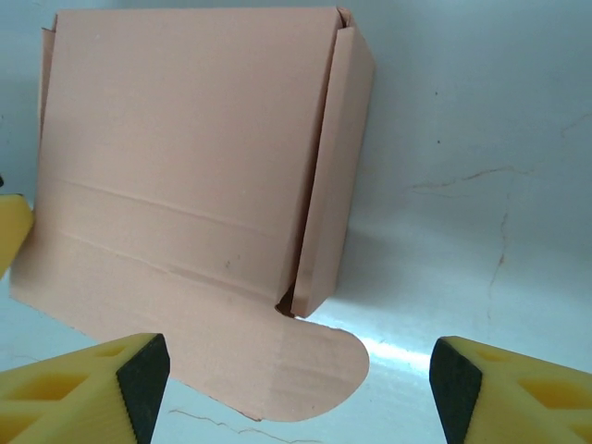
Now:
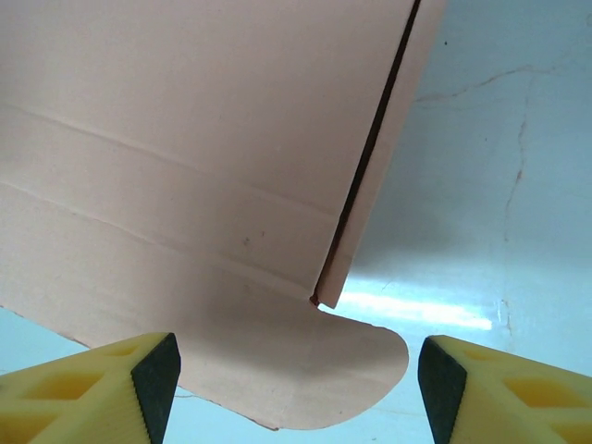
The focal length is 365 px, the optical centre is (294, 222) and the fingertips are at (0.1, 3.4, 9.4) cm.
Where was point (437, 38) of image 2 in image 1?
[429, 137]
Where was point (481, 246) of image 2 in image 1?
[465, 319]
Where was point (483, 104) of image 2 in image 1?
[469, 194]
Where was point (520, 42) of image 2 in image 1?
[502, 146]
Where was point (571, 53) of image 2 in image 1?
[547, 159]
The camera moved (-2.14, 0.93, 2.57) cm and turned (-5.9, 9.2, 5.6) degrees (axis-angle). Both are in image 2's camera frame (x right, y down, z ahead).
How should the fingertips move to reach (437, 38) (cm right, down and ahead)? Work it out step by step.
In image 1: (429, 137)
Lens distortion: small
Corrected for the turn = (429, 137) rotated by (5.9, -9.2, -5.6) degrees = (358, 91)
Parallax in x = 358 − 437 = -79 px
Pixels from centre = 358 − 294 = 64 px
Depth = (focal length × move right − pixels from centre × move ahead) ÷ parallax = (365 × (-2.14) − 64 × 2.57) ÷ (-79) = (-781.1 − 164.48) ÷ (-79) = -945.58 ÷ (-79) = 12.0 cm
Right of the camera = (x − centre x) × depth ÷ focal length = (437 − 294) × 12.0 ÷ 365 = 4.7 cm
Down from the camera = (y − centre y) × depth ÷ focal length = (38 − 222) × 12.0 ÷ 365 = -6.0 cm
From the fingertips = (right, down, depth) − fingertips = (4.7, -6.0, 12.0) − (0.1, 3.4, 9.4) = (4.6, -9.4, 2.6) cm
Would the fingertips close on that exact spot? no
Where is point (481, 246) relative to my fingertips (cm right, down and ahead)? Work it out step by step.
In image 1: (465, 319)
Lens distortion: small
Corrected for the turn = (465, 319) rotated by (5.9, -9.2, -5.6) degrees = (402, 262)
Parallax in x = 402 − 481 = -79 px
Pixels from centre = 402 − 294 = 108 px
Depth = (focal length × move right − pixels from centre × move ahead) ÷ parallax = (365 × (-2.14) − 108 × 2.57) ÷ (-79) = (-781.1 − 277.56) ÷ (-79) = -1058.66 ÷ (-79) = 13.4 cm
Right of the camera = (x − centre x) × depth ÷ focal length = (481 − 294) × 13.4 ÷ 365 = 6.9 cm
Down from the camera = (y − centre y) × depth ÷ focal length = (246 − 222) × 13.4 ÷ 365 = 0.9 cm
From the fingertips = (right, down, depth) − fingertips = (6.9, 0.9, 13.4) − (0.1, 3.4, 9.4) = (6.8, -2.5, 4.0) cm
Would the fingertips close on that exact spot? no
